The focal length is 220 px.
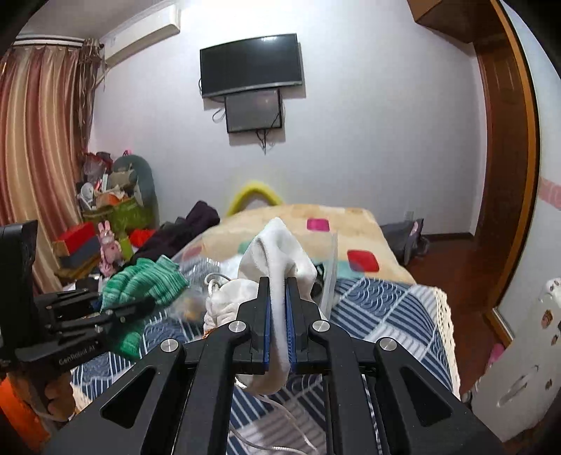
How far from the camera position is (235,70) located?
1.21 metres

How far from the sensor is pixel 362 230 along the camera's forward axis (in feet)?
2.51

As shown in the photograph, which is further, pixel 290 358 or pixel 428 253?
pixel 428 253

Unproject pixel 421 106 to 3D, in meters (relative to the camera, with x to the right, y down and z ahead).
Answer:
(1.153, -0.987, 1.187)

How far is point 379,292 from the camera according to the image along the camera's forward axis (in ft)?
0.94

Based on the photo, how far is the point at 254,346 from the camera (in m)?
0.07

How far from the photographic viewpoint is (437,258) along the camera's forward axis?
4.629 feet

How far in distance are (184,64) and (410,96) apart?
1.79 m

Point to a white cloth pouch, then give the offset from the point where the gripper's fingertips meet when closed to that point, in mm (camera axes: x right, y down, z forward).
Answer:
(281, 263), offset (2, -21, -16)

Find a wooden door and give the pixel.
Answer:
(505, 168)

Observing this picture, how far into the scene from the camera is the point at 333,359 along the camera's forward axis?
6.0 centimetres

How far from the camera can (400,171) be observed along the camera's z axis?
56.90 inches

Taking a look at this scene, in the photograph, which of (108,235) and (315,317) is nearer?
(315,317)

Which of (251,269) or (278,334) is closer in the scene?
(278,334)

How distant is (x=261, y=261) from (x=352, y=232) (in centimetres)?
69.5

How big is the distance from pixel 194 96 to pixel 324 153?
1.10 metres

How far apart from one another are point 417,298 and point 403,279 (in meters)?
0.29

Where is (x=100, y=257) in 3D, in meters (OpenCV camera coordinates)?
(-1.034, 0.144, 0.983)

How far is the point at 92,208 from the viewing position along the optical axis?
1322mm
